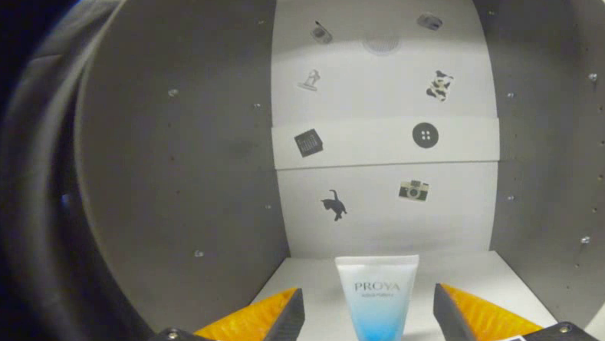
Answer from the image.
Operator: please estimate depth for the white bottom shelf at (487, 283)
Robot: The depth is 8 in.
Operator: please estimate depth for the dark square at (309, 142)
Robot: The depth is 15 in.
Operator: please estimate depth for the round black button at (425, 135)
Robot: The depth is 13 in.
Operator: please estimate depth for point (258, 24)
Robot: The depth is 13 in.
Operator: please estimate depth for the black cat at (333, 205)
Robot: The depth is 14 in.
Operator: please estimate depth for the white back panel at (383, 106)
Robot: The depth is 13 in.
